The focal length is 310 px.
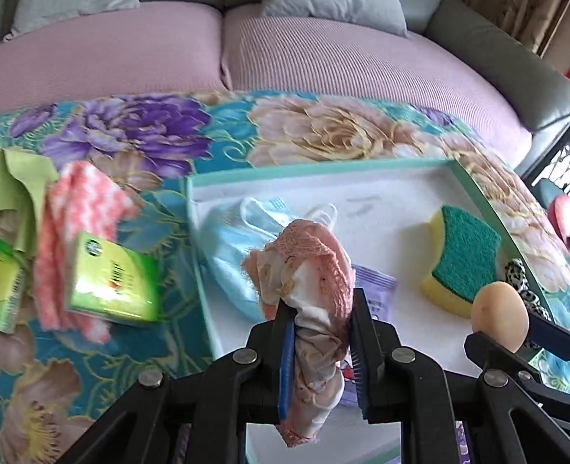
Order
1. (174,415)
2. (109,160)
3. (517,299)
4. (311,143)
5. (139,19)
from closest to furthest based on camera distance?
(174,415) < (517,299) < (109,160) < (311,143) < (139,19)

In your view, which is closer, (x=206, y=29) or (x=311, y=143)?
(x=311, y=143)

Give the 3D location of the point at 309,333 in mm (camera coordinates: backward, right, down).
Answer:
(-101, 8, 35)

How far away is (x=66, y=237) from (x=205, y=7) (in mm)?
782

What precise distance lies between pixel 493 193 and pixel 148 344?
1.340 feet

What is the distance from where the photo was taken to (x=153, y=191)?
0.831 feet

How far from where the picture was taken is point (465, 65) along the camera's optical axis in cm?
68.6

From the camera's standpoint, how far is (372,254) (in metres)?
0.25

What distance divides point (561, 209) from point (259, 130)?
0.53 meters

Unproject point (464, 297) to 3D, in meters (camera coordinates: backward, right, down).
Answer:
(-0.206, 0.138, 0.053)

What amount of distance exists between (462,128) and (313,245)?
1.488 feet

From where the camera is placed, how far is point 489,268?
22.5 cm

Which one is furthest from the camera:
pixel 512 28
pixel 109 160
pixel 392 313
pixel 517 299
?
pixel 512 28

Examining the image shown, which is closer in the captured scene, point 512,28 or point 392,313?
point 392,313

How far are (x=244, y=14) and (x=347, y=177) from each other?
25.42 inches

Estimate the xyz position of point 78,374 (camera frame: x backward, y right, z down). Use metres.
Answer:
(-0.158, -0.145, 0.098)

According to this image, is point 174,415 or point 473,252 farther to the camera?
point 473,252

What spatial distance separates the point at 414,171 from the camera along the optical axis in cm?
30.4

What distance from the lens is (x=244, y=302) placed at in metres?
0.19

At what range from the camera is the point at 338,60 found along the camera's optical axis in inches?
18.95

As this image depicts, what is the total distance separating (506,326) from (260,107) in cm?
33.6

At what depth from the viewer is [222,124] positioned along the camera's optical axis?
0.32 m

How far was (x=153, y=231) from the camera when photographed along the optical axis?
232 mm
